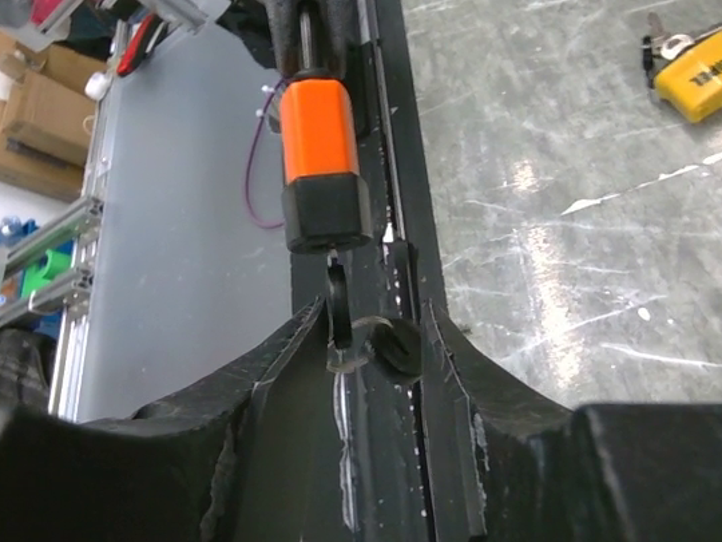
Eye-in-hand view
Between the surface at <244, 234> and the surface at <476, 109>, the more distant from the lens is the surface at <244, 234>.
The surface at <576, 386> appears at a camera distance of 33.1 centimetres.
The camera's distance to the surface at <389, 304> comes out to 43.7 centimetres.
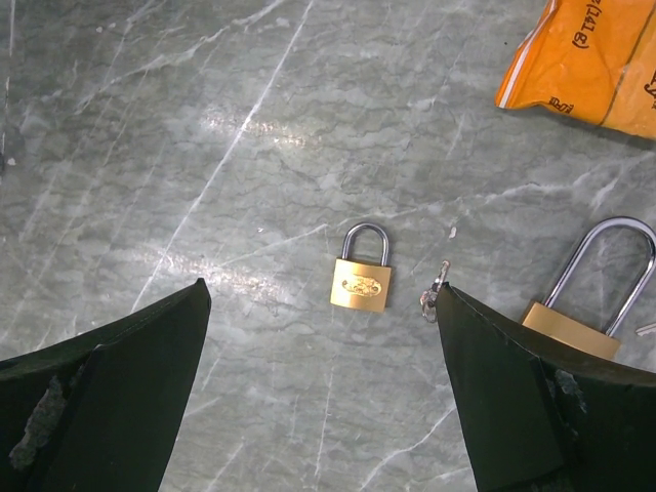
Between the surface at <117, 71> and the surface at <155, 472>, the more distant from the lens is the surface at <117, 71>.
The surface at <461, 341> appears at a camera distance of 11.8 centimetres.
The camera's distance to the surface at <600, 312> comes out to 25.4 centimetres.
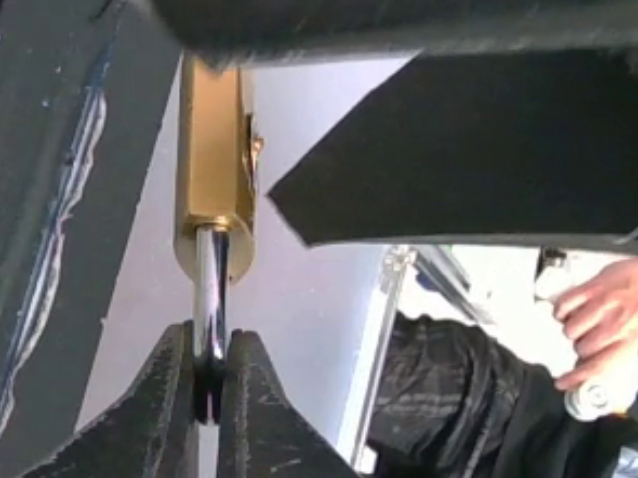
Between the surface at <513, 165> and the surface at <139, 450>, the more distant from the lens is the surface at <513, 165>.
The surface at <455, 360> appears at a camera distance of 96.7 centimetres.
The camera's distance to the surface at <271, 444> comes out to 9.0 centimetres.
